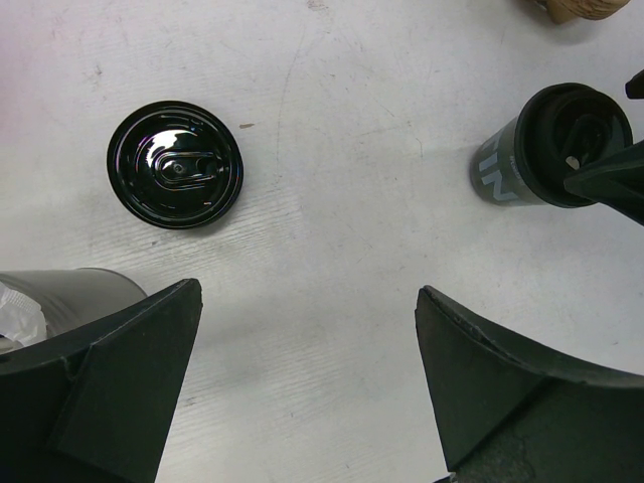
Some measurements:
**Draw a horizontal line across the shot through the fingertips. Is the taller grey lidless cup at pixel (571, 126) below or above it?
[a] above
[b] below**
[a] above

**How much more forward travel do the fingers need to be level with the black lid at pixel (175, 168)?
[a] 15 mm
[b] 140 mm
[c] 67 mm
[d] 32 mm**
[b] 140 mm

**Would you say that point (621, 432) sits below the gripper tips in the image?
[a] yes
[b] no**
[a] yes

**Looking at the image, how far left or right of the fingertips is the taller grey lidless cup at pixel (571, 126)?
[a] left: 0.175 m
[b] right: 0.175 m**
[b] right: 0.175 m

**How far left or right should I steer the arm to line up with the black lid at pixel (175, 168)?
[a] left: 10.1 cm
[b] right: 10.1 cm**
[a] left: 10.1 cm

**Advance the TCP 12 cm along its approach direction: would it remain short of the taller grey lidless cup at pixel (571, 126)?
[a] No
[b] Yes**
[b] Yes

